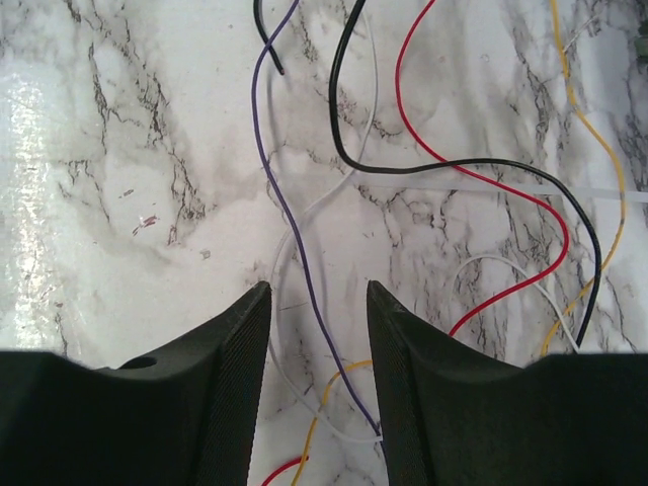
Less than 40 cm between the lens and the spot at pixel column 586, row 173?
Yes
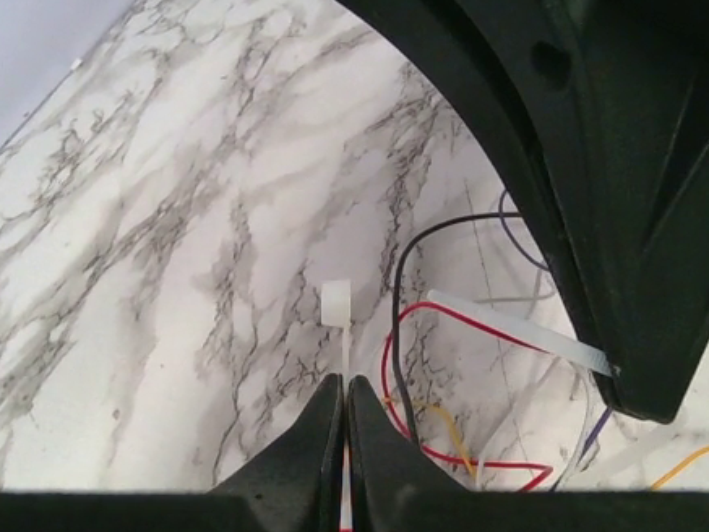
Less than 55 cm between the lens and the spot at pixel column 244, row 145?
Yes
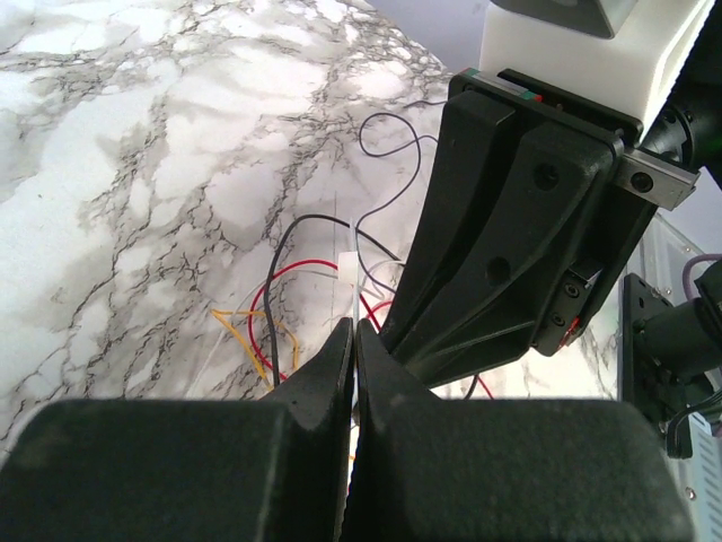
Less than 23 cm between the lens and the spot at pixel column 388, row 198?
No
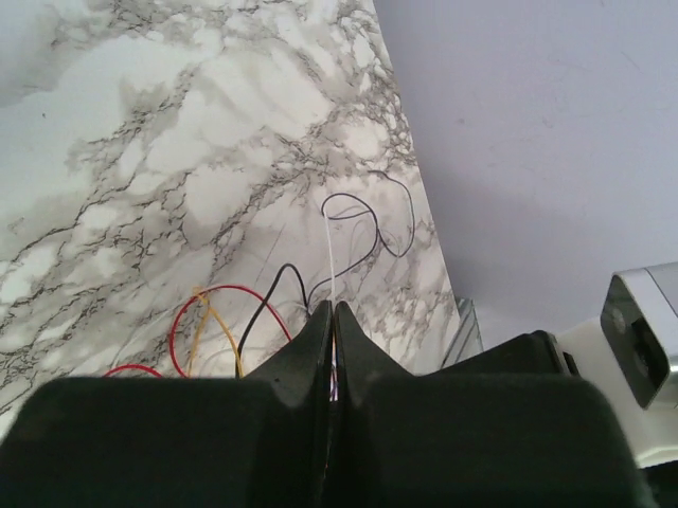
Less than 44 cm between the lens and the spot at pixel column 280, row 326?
Yes
